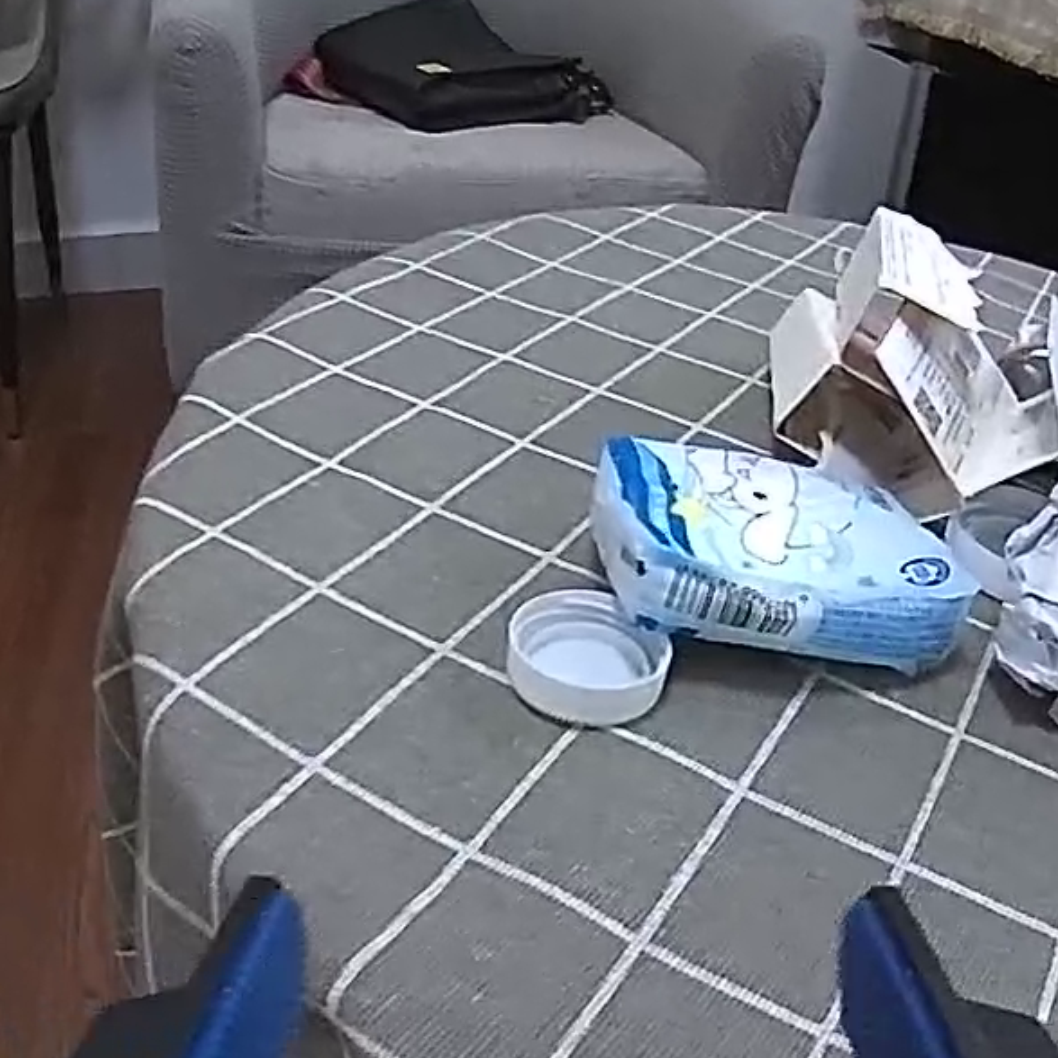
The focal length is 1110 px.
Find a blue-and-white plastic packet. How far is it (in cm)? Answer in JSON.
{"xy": [784, 554], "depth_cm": 23.1}
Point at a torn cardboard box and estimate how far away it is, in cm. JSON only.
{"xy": [911, 364], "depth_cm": 25.4}
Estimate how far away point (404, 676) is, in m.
0.211
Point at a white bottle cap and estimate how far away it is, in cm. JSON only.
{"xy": [590, 651], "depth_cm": 21.5}
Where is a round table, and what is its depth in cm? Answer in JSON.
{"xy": [575, 867], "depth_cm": 17.8}
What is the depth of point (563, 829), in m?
0.185
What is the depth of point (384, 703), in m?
0.205
